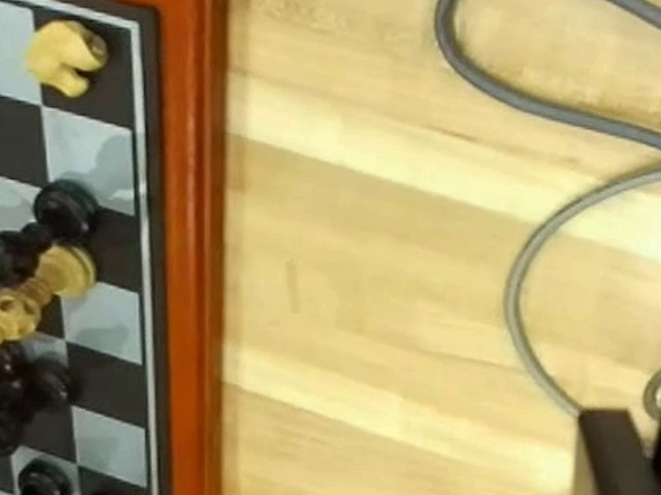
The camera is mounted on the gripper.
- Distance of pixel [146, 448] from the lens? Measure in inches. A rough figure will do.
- That's 22 inches.
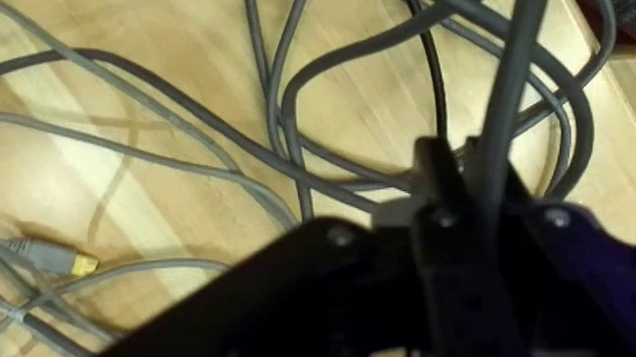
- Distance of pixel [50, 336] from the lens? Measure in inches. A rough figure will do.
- That's 18 inches.
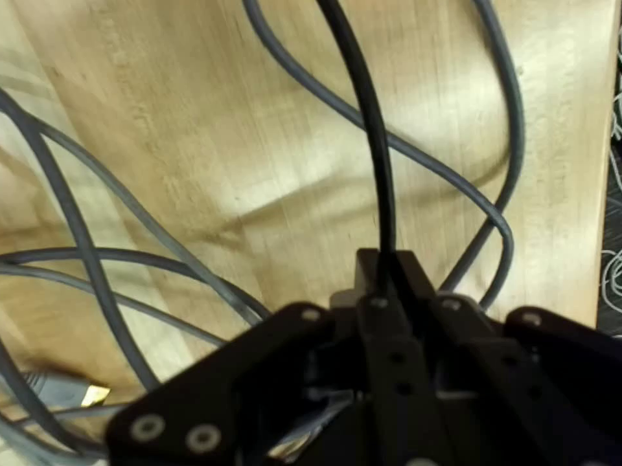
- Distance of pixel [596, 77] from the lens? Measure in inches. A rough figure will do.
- That's 10 inches.
